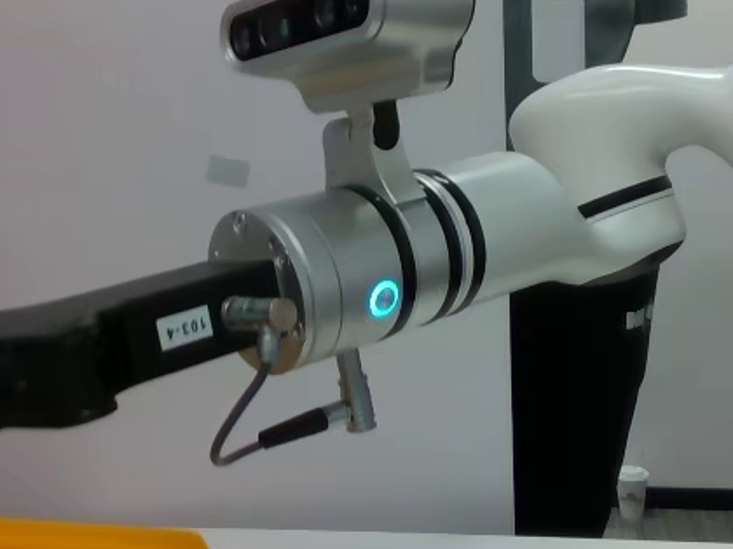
| 3D dist the spot at <210, 138> to the spot at <150, 223> | 7.7 cm |
| the spot at <194, 7> ↔ the spot at <21, 94> distance | 14.2 cm |
| measured distance the spot at <253, 119> to the spot at <383, 417> | 23.8 cm |
| the spot at <210, 138> depth from viewpoint | 76.6 cm |
